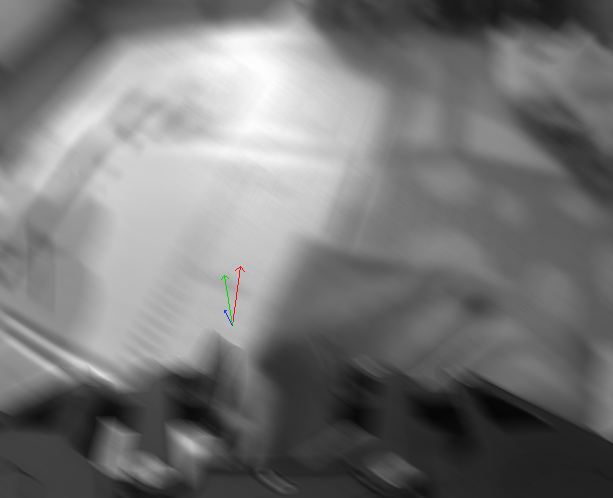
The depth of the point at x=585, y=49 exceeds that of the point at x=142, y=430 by 0.31 m.
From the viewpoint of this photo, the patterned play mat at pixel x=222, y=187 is 0.43 m away.
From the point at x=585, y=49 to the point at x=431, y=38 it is 0.25 m.
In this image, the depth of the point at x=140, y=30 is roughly 1.59 m.
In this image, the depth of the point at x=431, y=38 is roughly 0.57 m.
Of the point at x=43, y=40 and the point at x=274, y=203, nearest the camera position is the point at x=274, y=203.
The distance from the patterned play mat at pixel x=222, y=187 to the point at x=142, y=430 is 0.38 m.
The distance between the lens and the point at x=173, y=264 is 0.38 m.
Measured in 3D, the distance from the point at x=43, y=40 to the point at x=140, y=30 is 0.45 m.
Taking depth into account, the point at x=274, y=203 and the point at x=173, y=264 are 0.11 m apart.
